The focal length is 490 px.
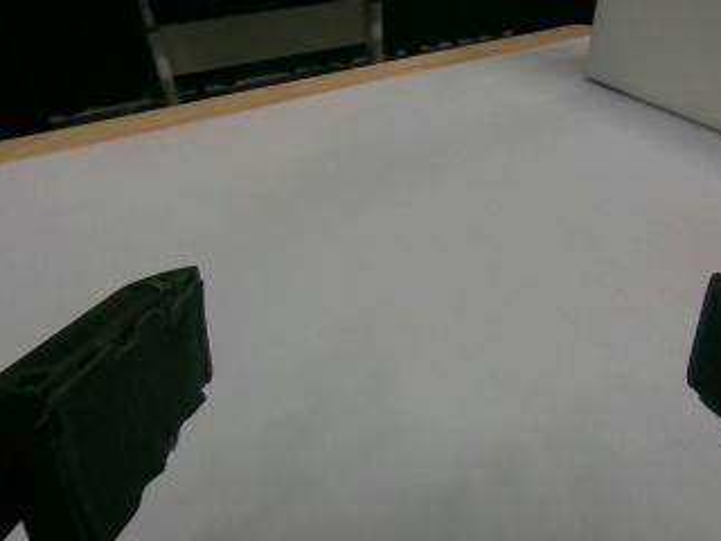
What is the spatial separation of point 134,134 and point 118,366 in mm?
418

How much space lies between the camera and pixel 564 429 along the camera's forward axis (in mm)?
178

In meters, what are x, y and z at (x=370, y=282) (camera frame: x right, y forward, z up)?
(0.006, 0.248, -0.006)

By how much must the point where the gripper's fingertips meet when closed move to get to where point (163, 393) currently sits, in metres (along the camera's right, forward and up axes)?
(-0.049, -0.035, -0.011)

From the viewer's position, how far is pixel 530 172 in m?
0.324

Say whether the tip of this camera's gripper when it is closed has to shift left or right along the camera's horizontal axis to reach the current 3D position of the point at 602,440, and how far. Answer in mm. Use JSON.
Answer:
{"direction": "right", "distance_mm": 70}

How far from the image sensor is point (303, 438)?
18.4 centimetres

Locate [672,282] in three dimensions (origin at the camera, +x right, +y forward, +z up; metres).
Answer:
(0.159, 0.235, -0.006)

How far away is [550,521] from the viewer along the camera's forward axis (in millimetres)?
154

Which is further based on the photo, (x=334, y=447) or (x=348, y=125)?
(x=348, y=125)

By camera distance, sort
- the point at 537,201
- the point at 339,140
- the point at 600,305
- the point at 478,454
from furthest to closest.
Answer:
1. the point at 339,140
2. the point at 537,201
3. the point at 600,305
4. the point at 478,454

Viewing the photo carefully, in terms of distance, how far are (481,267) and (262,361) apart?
11.9 cm

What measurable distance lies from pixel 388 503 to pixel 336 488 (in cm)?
1.9

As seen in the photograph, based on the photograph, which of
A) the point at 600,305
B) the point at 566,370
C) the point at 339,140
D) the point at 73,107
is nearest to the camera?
the point at 566,370

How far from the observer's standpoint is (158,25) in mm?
1511

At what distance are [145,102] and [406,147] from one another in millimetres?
1915

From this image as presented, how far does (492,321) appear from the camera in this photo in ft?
0.729

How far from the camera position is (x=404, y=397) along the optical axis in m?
0.194

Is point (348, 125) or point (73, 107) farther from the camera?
point (73, 107)

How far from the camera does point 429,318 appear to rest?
0.743ft

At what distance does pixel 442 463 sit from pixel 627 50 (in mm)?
396

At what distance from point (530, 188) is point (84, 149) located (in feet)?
1.054

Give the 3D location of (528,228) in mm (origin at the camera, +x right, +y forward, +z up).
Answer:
(97, 275, 24)

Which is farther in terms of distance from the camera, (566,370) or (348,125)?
(348,125)

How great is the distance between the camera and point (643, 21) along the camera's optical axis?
0.377 meters

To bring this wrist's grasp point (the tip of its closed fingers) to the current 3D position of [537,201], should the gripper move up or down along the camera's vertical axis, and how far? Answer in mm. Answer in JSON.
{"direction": "up", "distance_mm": 50}

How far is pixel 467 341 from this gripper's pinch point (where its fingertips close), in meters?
0.109
